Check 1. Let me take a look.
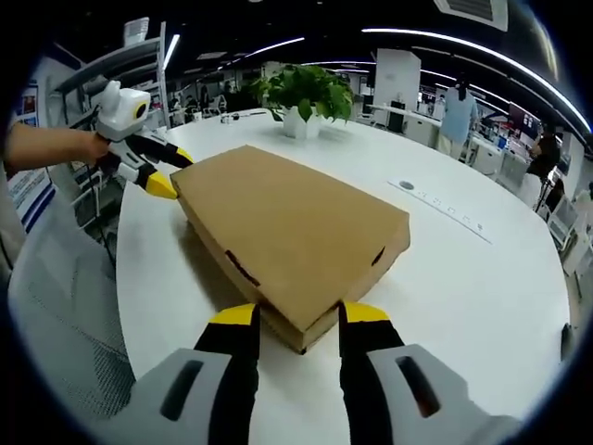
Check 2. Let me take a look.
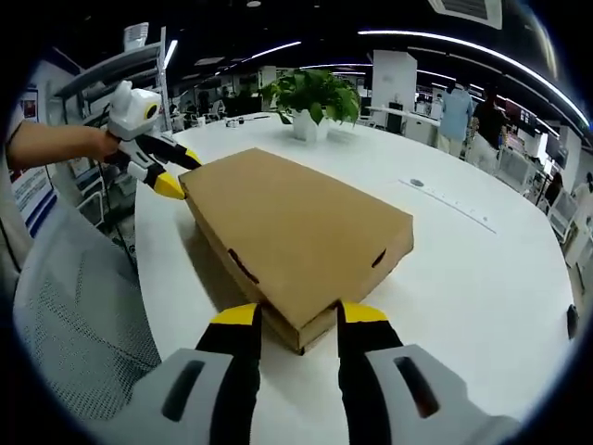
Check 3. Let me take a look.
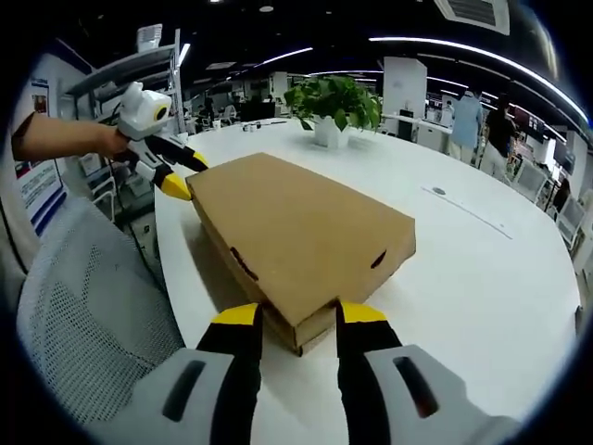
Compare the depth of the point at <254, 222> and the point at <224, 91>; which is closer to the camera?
point at <254, 222>
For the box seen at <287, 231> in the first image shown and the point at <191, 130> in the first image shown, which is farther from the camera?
point at <191, 130> in the first image shown
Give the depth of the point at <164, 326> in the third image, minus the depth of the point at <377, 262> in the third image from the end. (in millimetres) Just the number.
36
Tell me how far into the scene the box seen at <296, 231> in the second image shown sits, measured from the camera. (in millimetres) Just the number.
151
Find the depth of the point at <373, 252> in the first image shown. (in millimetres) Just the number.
132
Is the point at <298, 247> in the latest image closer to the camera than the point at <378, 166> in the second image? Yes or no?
Yes.
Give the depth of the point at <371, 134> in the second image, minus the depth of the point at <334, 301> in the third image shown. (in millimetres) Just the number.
750
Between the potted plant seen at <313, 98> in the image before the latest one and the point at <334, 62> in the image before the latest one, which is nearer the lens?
potted plant seen at <313, 98> in the image before the latest one
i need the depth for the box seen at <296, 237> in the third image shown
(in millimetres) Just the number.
150
